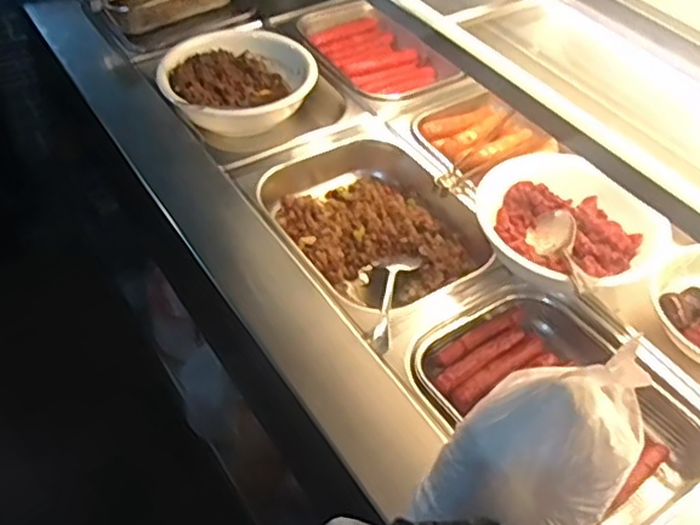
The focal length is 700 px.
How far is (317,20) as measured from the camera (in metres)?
1.354

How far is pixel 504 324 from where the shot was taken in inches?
33.28

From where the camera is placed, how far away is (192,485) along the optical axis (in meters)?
1.664

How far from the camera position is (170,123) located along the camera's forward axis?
104.4 centimetres

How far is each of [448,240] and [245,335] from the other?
34.2cm

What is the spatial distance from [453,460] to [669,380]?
1.398 ft

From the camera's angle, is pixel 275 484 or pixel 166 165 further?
pixel 275 484

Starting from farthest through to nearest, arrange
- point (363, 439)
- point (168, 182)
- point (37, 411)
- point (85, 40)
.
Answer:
point (37, 411) > point (85, 40) > point (168, 182) > point (363, 439)

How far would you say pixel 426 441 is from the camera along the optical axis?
2.265ft

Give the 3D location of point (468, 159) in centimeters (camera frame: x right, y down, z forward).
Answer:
(17.6, -15.3, 105.2)

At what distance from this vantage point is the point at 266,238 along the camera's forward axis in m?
0.879

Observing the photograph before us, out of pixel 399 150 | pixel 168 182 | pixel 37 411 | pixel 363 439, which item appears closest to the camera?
pixel 363 439

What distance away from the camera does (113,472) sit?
162.1cm

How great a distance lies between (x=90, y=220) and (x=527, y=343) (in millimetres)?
1258

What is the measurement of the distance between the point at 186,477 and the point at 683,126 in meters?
1.292

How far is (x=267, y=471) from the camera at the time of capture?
1.282 metres

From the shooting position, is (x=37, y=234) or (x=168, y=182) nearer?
(x=168, y=182)

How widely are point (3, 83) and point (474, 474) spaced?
194.9 cm

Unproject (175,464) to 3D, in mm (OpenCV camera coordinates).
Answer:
(-419, 486, 1667)

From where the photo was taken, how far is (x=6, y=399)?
1.561m

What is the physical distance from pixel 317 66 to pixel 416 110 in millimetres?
184

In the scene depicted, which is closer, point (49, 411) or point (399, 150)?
point (399, 150)

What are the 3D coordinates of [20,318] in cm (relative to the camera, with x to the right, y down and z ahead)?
(-78.4, 13.2, 163.7)
